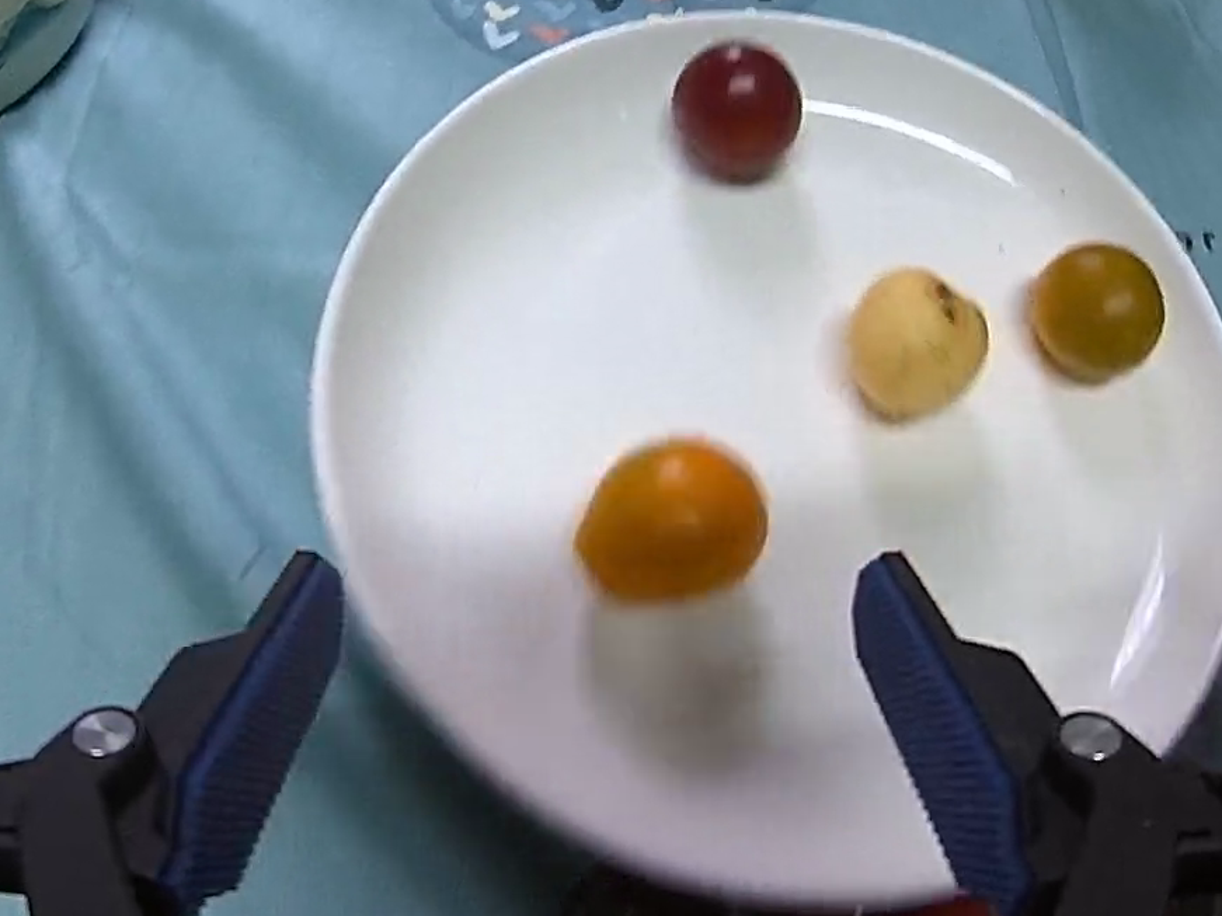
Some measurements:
To back away from the pale yellow fruit at 919,345, should the gripper move toward the right or left side of the image?
Answer: left
If the orange fruit at 674,521 were shoved straight toward the olive-green fruit at 1102,310, which way would it slide in the camera's view, right or left?
Answer: right
Would the pale yellow fruit at 919,345 be cut away before the middle if you cropped the photo bit by bit from its left side?
Answer: no
To tow the olive-green fruit at 1102,310 toward the nearer side edge of the picture, do you pull it right?
Answer: yes
